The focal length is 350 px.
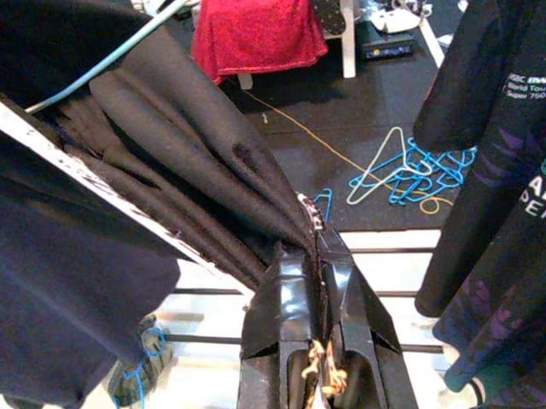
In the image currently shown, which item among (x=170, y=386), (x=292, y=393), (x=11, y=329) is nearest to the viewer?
(x=292, y=393)

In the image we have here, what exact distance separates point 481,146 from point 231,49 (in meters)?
0.940

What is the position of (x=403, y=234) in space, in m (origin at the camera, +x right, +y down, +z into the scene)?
(0.347, 0.088, 0.914)

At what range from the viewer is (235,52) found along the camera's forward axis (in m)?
1.139

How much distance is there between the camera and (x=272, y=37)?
1099 millimetres

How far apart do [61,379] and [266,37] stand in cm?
103.8

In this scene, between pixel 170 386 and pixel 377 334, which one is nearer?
pixel 377 334

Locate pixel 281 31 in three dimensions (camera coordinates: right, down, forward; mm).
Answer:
(25, -545, 1085)

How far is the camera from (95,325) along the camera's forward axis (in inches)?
20.05

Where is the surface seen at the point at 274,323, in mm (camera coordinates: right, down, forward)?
(0, 24, 68)

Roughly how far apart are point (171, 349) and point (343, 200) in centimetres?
60.0

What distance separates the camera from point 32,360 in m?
0.473

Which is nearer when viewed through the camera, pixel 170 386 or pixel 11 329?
pixel 11 329

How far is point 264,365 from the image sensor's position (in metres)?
0.066

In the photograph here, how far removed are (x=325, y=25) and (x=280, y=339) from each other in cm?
123.2

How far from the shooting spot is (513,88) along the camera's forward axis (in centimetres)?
33.8

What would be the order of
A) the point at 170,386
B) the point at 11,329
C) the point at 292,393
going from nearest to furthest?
the point at 292,393 → the point at 11,329 → the point at 170,386

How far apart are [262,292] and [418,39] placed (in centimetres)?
160.6

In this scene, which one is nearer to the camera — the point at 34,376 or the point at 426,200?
the point at 34,376

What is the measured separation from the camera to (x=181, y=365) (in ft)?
2.774

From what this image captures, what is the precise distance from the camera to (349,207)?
0.972 meters

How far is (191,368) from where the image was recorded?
83.8 centimetres

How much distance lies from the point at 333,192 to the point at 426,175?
0.888 feet
